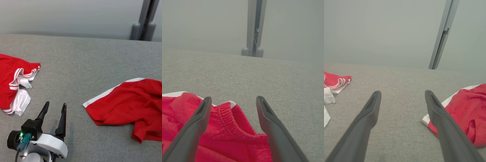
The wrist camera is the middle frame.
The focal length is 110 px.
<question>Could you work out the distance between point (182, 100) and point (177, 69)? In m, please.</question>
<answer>The Euclidean distance from point (182, 100) to point (177, 69) measures 0.160 m.</answer>
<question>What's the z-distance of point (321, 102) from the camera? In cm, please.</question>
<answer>The distance from the camera to point (321, 102) is 22.8 cm.</answer>
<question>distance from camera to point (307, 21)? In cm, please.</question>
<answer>The z-distance from the camera to point (307, 21) is 42.8 cm.</answer>
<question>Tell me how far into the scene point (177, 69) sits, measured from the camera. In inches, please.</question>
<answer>The depth of point (177, 69) is 11.0 in.</answer>
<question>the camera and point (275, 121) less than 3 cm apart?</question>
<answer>no</answer>
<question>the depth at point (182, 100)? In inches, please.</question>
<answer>Looking through the camera, point (182, 100) is about 6.2 in away.</answer>
